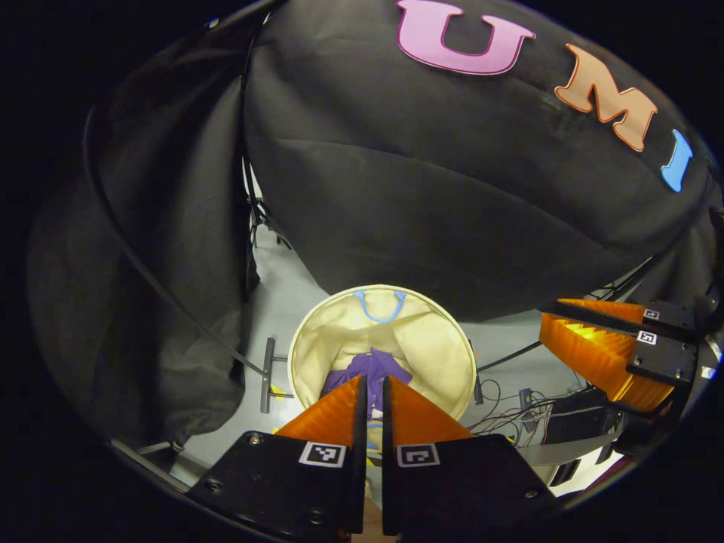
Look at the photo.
(1) Need to know if the spot at (396, 441) is further from the camera than the spot at (316, 111). (yes/no)
Solution: No
(2) The spot at (348, 454) or the spot at (432, 242): which one is farther away from the camera? Reply in plain English.
Solution: Farther: the spot at (432, 242)
(3) depth from camera for the spot at (358, 188)
A rough figure will do. Reply in plain English.
Solution: Maybe 54 centimeters.
(4) delta depth the spot at (467, 134) vs the spot at (391, 446)? A rough figure will do. Reply in plain English.
Solution: I'd say 31 centimeters.
